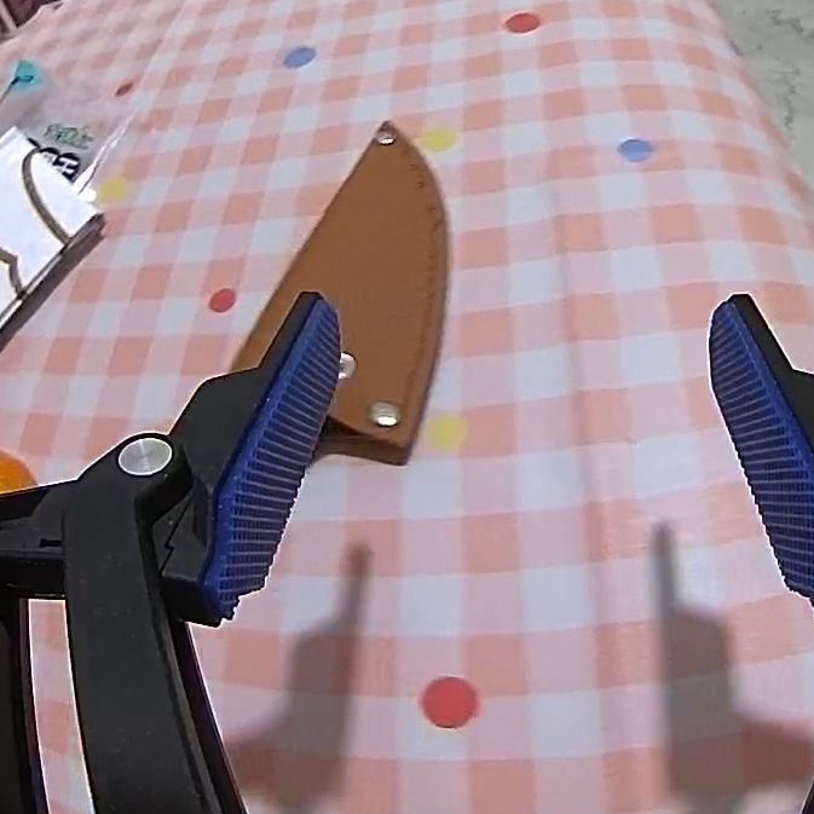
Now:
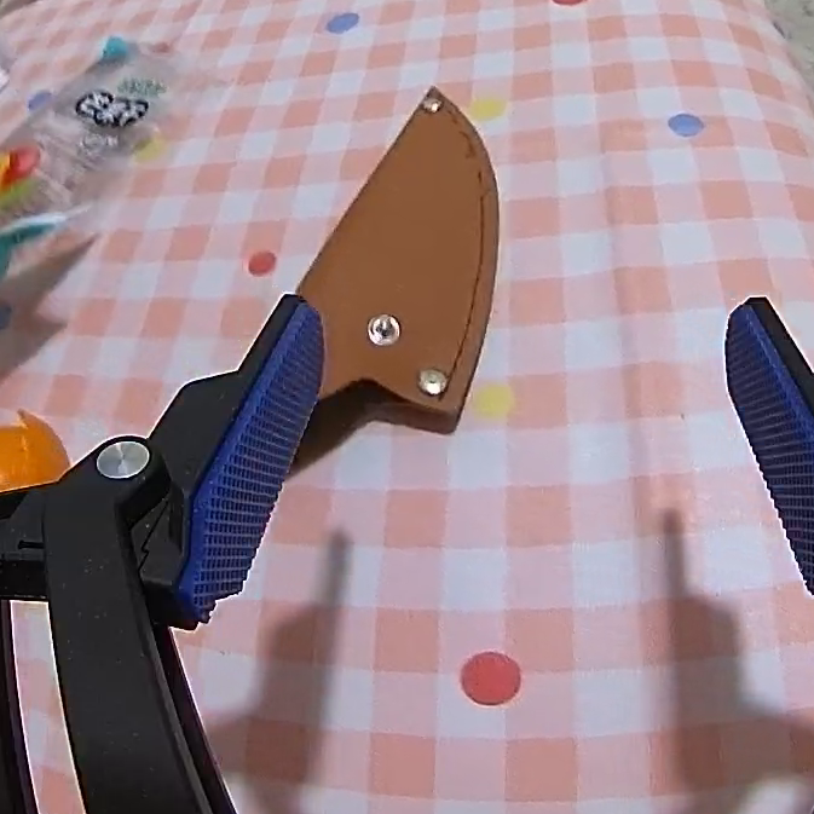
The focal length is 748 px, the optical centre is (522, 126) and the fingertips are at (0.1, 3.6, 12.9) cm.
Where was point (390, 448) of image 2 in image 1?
[345, 479]
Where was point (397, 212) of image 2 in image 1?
[351, 246]
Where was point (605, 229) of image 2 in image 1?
[554, 257]
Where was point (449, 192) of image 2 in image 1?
[401, 225]
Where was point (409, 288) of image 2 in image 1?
[362, 322]
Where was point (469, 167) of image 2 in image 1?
[421, 199]
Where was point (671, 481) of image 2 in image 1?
[620, 507]
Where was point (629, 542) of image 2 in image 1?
[579, 568]
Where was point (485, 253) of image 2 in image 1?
[436, 284]
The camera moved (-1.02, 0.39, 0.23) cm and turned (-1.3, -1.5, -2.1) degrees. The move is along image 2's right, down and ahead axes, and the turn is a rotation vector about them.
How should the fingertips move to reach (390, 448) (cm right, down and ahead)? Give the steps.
In image 1: (345, 479)
Lens distortion: too large to triangulate
Depth ≈ 17.0 cm
Right of the camera ≈ -3.3 cm
Down from the camera ≈ 7.9 cm
From the fingertips = (right, down, depth) − fingertips = (-3.3, 7.9, 17.0) − (0.1, 3.6, 12.9) = (-3.4, 4.3, 4.1) cm
Would the fingertips close on that exact spot? no
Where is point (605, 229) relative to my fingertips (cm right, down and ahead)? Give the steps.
In image 1: (554, 257)
Lens distortion: small
Without the rotation = (554, 257) rotated by (1.3, 1.5, 2.1) degrees = (569, 241)
Parallax in x = 569 − 605 = -36 px
Pixels from centre = 569 − 522 = 47 px
Depth = (focal length × move right − pixels from centre × move ahead) / parallax = (748 × (-1.02) − 47 × 0.23) / (-36) = (-762.96 − 10.81) / (-36) = -773.77 / (-36) = 21.5 cm
Right of the camera = (x − centre x) × depth / focal length = (605 − 522) × 21.5 / 748 = 2.4 cm
Down from the camera = (y − centre y) × depth / focal length = (229 − 126) × 21.5 / 748 = 3.0 cm
From the fingertips = (right, down, depth) − fingertips = (2.4, 3.0, 21.5) − (0.1, 3.6, 12.9) = (2.3, -0.6, 8.6) cm
Would the fingertips close on that exact spot? no
